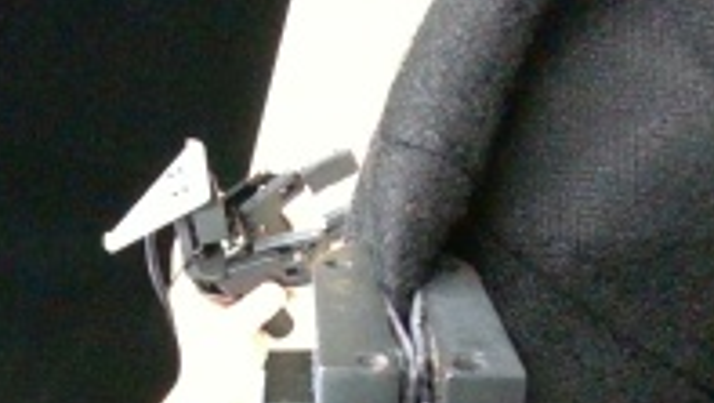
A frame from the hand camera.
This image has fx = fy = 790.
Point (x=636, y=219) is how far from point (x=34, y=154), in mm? Looks like 1213 mm.
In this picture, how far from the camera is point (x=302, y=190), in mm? The depth is 565 mm.
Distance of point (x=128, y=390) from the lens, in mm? About 1405 mm.
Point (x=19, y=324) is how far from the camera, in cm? Approximately 126.6 cm.
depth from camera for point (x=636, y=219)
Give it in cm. It's 12.0 cm away.
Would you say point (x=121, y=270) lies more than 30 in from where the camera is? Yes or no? yes
